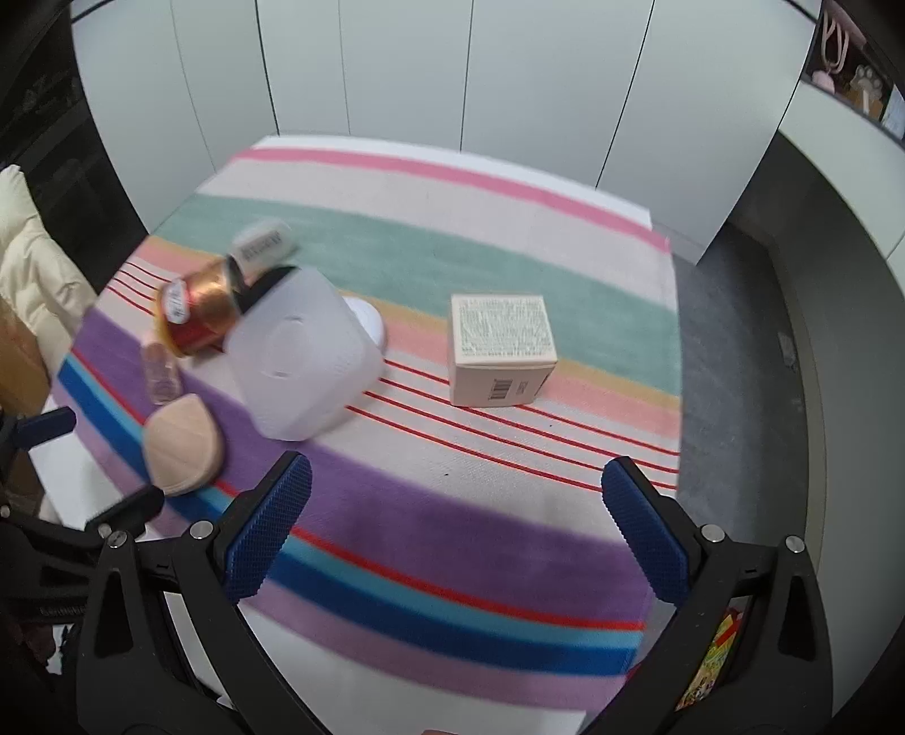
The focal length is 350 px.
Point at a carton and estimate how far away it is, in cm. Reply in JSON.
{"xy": [501, 348], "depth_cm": 16.8}
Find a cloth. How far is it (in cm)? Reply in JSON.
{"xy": [509, 238], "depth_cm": 28.3}
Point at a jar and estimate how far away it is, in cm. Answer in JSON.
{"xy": [195, 308], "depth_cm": 17.7}
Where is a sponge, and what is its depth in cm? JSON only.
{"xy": [181, 447], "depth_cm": 15.9}
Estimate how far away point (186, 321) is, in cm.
17.6
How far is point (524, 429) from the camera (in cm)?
20.0
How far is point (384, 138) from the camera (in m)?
1.100
